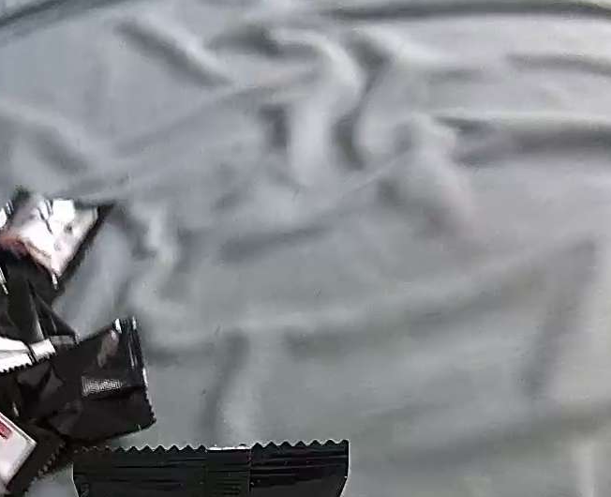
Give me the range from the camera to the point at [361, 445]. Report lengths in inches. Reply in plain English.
Looking through the camera, the point at [361, 445] is about 8.2 inches away.
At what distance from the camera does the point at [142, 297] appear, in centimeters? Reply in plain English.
The estimated depth of the point at [142, 297] from the camera is 26.7 centimeters.
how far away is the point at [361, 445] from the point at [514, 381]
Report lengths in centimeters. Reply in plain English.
The straight-line distance between the point at [514, 381] and the point at [361, 445] is 6.7 centimeters.
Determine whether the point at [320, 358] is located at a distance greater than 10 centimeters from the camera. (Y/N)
Y
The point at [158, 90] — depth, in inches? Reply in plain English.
From the lens, the point at [158, 90] is about 15.1 inches away.
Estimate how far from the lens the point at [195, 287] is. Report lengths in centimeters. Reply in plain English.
Relative to the camera, the point at [195, 287] sits at a depth of 26.7 centimeters.
